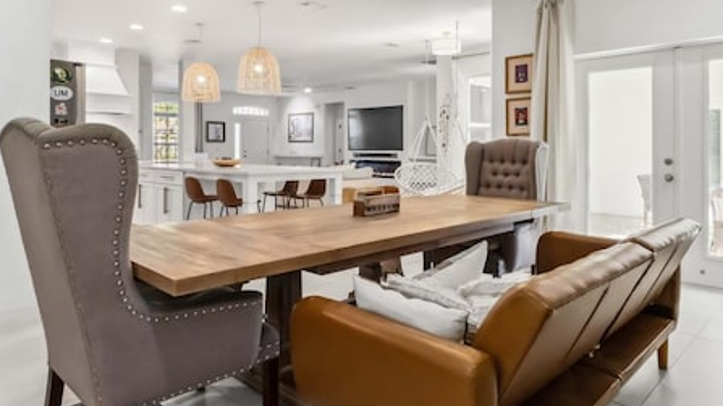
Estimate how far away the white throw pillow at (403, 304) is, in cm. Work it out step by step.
Edge pixels: (353, 290), (465, 328)
Real size ~ 33.9 cm
Size in pixels = sqrt((465 - 353)**2 + (328 - 290)**2) = 118 px
Focal length ~ 500 px
Distance from the camera = focal length * real size / size in pixels = 500 * 33.9 / 118 = 143.6 cm
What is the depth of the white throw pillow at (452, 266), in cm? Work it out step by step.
Edge pixels: (415, 279), (487, 241)
Real size ~ 31.1 cm
Size in pixels = sqrt((487 - 415)**2 + (279 - 241)**2) = 81 px
Distance from the camera = focal length * real size / size in pixels = 500 * 31.1 / 81 = 192.0 cm
